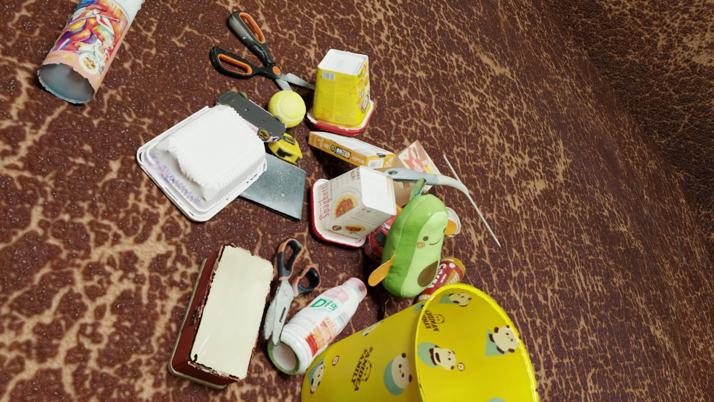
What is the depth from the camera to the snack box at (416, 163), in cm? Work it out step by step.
Opposite edges: (395, 201), (439, 171)
Physical size across the view ≈ 10.9 cm
Apparent size = √((439 - 395)² + (201 - 171)²) = 53 px
Focal length ≈ 510 px
Depth = focal length × physical size / apparent size = 510 × 10.9 / 53 = 104.9 cm
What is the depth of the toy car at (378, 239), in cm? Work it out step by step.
Opposite edges: (394, 215), (378, 262)
Physical size across the view ≈ 9.4 cm
Apparent size = √((394 - 378)² + (262 - 215)²) = 50 px
Depth = focal length × physical size / apparent size = 510 × 9.4 / 50 = 95.9 cm
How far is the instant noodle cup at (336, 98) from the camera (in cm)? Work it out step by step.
Opposite edges: (341, 50), (341, 135)
Physical size across the view ≈ 15.6 cm
Apparent size = 135 - 50 = 85 px
Depth = focal length × physical size / apparent size = 510 × 15.6 / 85 = 93.6 cm
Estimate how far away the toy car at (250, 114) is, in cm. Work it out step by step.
Opposite edges: (223, 93), (281, 138)
Physical size across the view ≈ 12.1 cm
Apparent size = √((281 - 223)² + (138 - 93)²) = 73 px
Depth = focal length × physical size / apparent size = 510 × 12.1 / 73 = 84.5 cm
